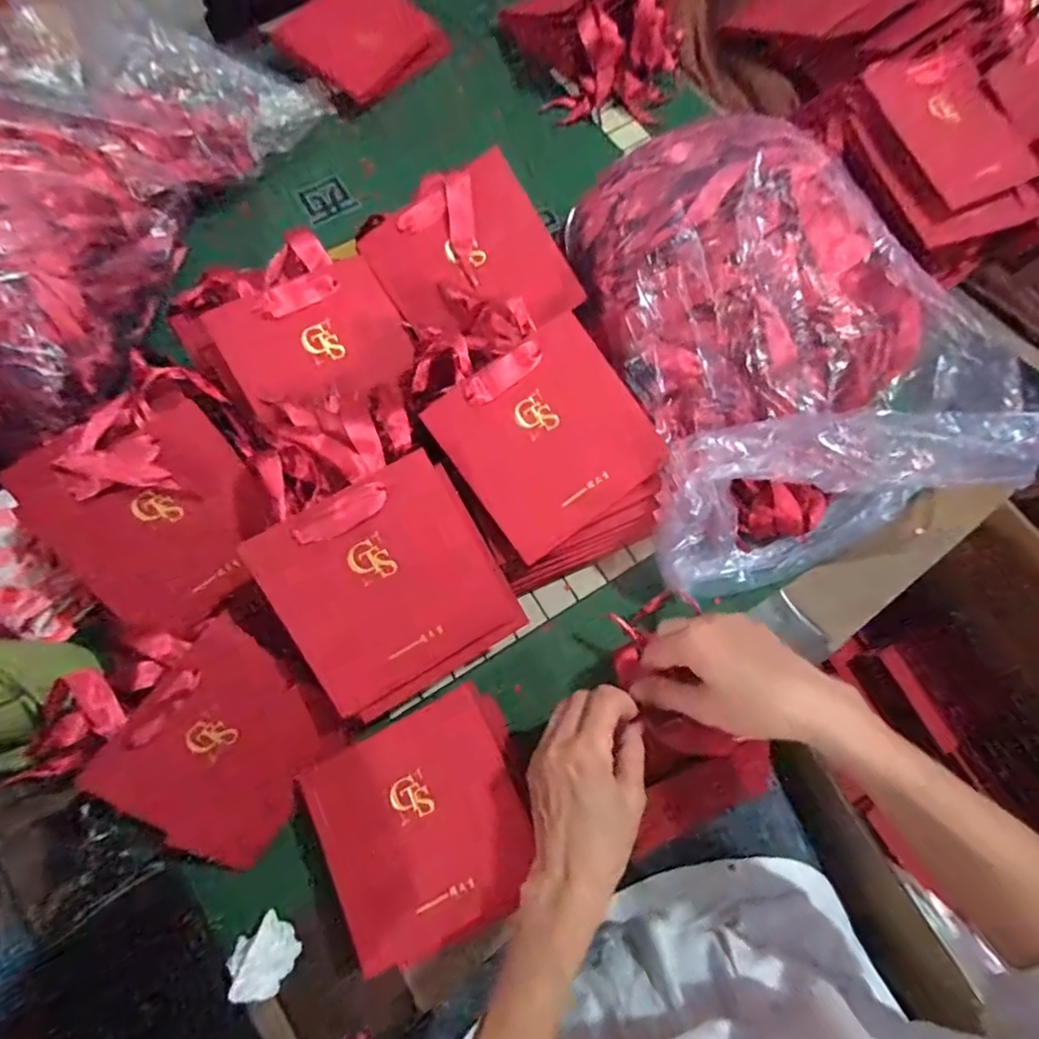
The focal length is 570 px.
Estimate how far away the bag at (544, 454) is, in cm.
43.0
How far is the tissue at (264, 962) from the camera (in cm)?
41.3
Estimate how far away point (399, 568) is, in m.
0.40
